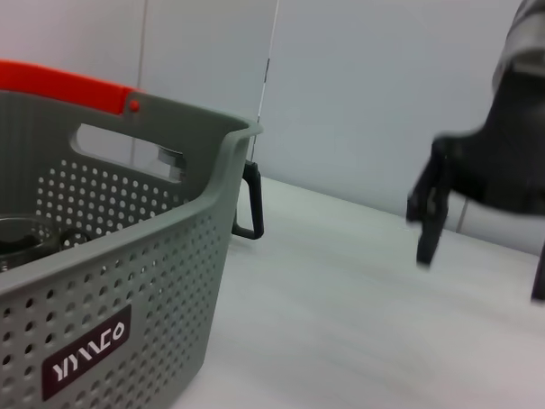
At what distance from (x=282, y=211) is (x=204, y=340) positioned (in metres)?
0.454

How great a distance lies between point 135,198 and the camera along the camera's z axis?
1.471 ft

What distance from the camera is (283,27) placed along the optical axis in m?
0.953

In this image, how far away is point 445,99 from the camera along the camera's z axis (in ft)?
2.899

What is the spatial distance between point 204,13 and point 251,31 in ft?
0.473

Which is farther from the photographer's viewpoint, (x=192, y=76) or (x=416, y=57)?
(x=416, y=57)

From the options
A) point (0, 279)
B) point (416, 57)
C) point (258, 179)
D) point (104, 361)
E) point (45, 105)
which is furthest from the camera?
point (416, 57)

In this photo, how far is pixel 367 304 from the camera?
1.921ft

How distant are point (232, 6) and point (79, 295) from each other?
2.177ft

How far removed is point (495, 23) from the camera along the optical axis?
0.836 m

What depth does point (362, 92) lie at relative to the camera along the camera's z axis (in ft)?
3.049

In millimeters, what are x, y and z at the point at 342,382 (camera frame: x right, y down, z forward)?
(56, 143, 444)

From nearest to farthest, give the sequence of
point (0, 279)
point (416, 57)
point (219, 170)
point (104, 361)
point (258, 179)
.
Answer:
1. point (0, 279)
2. point (104, 361)
3. point (219, 170)
4. point (258, 179)
5. point (416, 57)

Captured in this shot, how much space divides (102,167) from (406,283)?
0.387 metres

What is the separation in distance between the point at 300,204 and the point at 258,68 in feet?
0.816

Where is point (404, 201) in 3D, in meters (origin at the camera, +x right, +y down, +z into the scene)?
(0.225, -0.005, 0.940)

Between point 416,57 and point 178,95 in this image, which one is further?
point 416,57

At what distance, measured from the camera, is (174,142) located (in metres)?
0.425

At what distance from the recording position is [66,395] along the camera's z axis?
0.246 m

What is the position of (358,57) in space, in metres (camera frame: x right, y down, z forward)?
(0.143, -0.245, 0.919)

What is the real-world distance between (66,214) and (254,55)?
527 millimetres

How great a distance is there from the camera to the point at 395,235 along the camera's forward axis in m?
0.831

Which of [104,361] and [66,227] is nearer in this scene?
[104,361]
